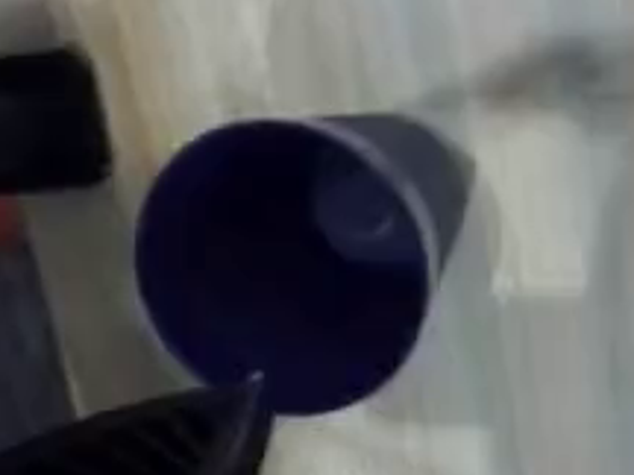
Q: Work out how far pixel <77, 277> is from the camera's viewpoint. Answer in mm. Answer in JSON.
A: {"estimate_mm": 411}
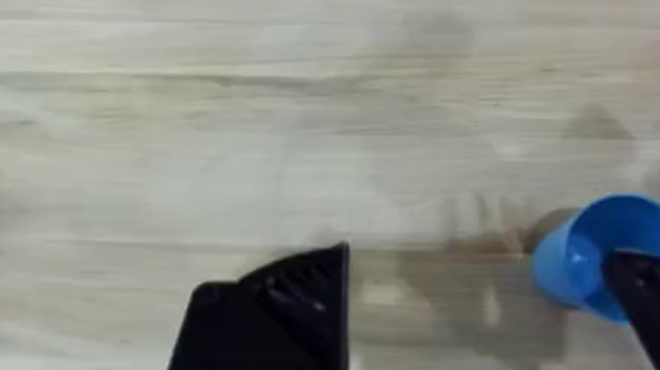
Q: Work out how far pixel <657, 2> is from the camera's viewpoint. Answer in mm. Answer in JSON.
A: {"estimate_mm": 461}
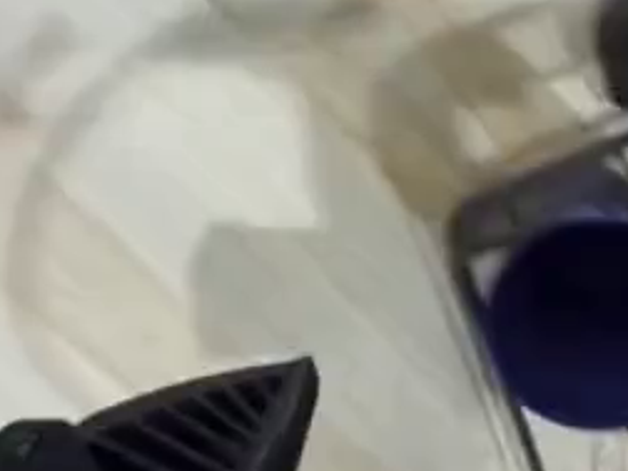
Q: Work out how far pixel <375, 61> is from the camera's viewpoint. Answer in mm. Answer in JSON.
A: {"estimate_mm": 378}
